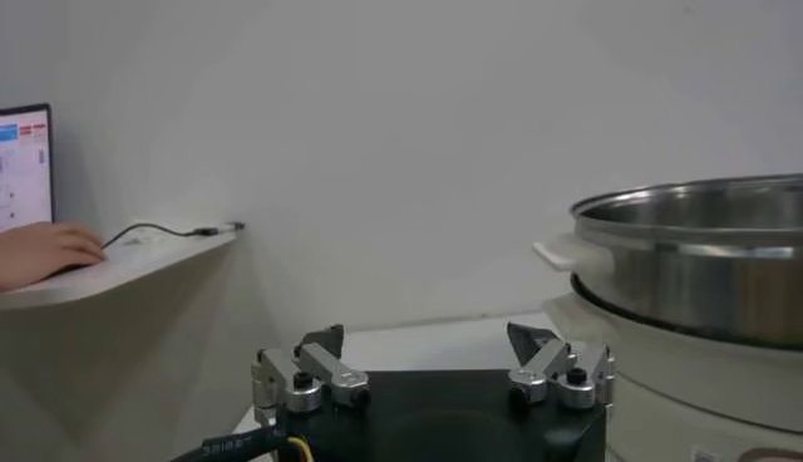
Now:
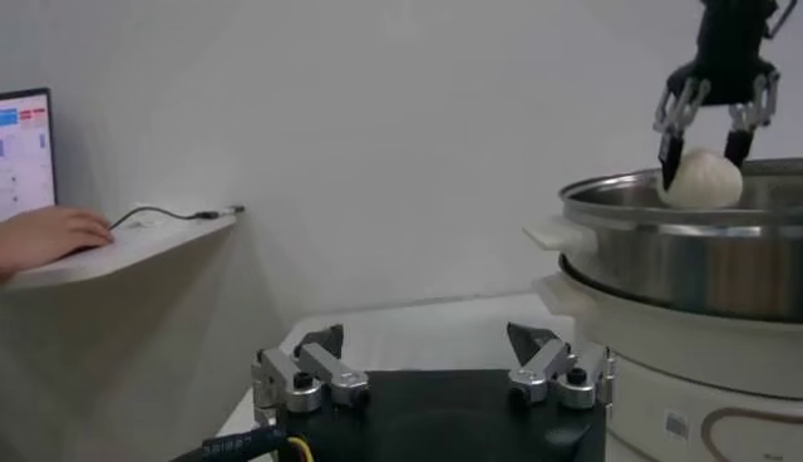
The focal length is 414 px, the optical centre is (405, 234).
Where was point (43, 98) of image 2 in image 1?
[43, 114]
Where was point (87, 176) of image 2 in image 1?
[85, 191]
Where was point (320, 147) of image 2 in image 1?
[321, 162]
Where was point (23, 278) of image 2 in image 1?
[7, 298]
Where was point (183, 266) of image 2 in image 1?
[181, 283]
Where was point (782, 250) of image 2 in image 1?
out of view
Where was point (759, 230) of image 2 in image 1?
[791, 251]
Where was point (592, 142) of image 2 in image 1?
[600, 156]
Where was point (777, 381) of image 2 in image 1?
out of view
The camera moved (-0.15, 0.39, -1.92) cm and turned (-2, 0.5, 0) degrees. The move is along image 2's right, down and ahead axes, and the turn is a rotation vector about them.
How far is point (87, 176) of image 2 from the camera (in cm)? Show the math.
Match in image 1: (85, 191)
Lens distortion: small
Corrected for the turn = (85, 191) rotated by (2, -0.5, 0) degrees = (78, 176)
Disparity in x = 78 − 87 = -9 px, too small to triangulate
Depth ≈ 75.3 cm
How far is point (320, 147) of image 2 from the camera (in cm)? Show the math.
Match in image 1: (321, 162)
Lens distortion: small
Corrected for the turn = (321, 162) rotated by (2, -0.5, 0) degrees = (317, 147)
Disparity in x = 317 − 320 = -3 px, too small to triangulate
Depth ≈ 71.9 cm
